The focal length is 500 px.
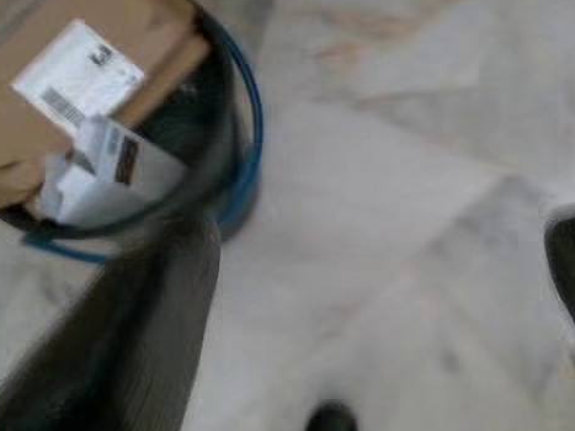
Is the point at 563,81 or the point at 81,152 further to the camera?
the point at 563,81

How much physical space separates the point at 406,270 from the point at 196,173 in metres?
0.353

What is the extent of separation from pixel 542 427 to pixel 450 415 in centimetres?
11.6

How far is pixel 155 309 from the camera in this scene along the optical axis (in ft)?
0.225

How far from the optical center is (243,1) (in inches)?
33.33

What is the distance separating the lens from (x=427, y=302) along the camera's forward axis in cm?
67.8

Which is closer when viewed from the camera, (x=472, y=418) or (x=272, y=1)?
(x=472, y=418)

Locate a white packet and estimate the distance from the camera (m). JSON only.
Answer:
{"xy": [100, 171], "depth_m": 0.476}

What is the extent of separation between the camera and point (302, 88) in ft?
2.639

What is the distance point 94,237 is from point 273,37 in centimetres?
48.7

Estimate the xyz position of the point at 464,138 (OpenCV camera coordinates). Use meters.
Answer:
(0.266, -0.116, 0.731)

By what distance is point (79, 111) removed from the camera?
1.669 ft

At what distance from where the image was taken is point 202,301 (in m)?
0.094

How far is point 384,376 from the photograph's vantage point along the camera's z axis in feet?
2.190

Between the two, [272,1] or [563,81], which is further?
[272,1]

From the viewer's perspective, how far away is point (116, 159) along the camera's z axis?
1.617 ft

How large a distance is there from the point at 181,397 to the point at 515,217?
0.685 meters

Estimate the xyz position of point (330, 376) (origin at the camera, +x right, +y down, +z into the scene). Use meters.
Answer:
(0.058, 0.215, 0.677)
